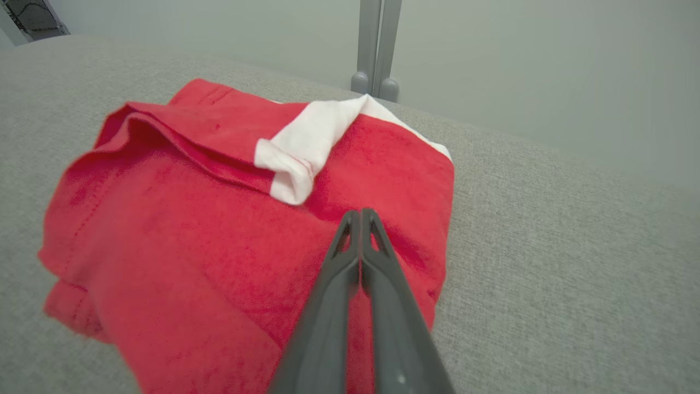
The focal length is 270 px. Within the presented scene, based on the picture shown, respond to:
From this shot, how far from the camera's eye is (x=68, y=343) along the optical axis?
4.53 inches

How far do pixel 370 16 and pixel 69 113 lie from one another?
1.562 ft

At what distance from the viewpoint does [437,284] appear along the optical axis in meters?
0.119

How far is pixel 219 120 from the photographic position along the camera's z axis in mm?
113

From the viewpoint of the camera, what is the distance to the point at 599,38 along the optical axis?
1.289ft

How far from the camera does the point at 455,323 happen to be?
0.426 ft

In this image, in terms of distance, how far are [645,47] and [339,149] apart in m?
0.544

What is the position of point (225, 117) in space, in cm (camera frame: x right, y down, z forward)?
(-5.4, -3.4, 11.7)

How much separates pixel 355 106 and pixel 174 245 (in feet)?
0.367

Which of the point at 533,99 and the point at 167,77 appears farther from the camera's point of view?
the point at 533,99

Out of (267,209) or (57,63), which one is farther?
(57,63)

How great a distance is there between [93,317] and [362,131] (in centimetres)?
14.2

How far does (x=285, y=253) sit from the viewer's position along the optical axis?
0.320ft

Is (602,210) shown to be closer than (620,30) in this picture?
Yes

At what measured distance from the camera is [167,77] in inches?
10.81

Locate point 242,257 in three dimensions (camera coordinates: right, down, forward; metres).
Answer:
(-0.038, 0.022, 0.095)

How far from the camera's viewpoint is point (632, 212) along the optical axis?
19.1 centimetres

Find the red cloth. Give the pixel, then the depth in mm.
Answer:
(191,219), 100 mm
